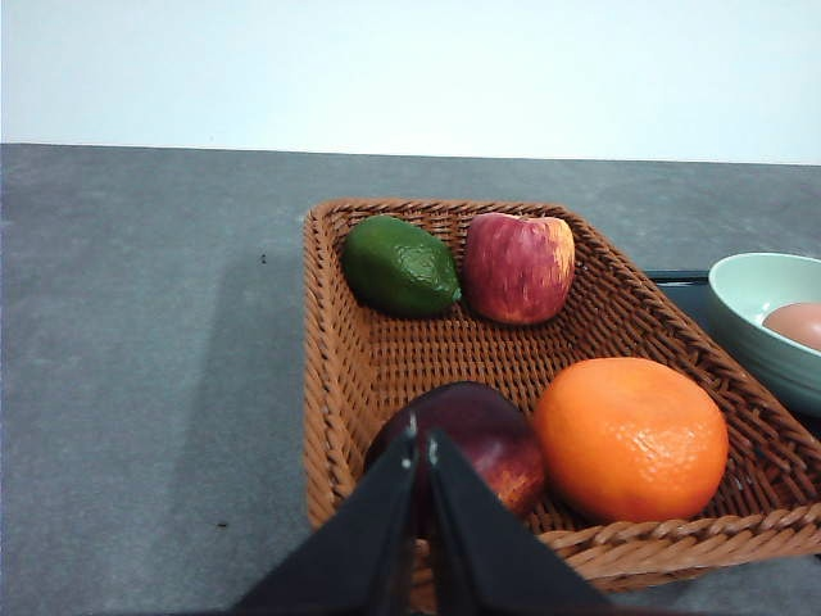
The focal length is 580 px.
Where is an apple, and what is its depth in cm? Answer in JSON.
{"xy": [520, 259], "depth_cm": 34.2}
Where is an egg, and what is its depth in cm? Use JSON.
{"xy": [797, 321], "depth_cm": 37.1}
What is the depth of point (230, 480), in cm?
26.9
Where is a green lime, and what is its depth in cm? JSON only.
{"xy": [400, 268], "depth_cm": 35.2}
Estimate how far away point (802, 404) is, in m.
0.319
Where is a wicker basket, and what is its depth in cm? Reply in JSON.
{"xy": [760, 490], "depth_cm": 23.2}
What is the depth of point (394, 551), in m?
0.083
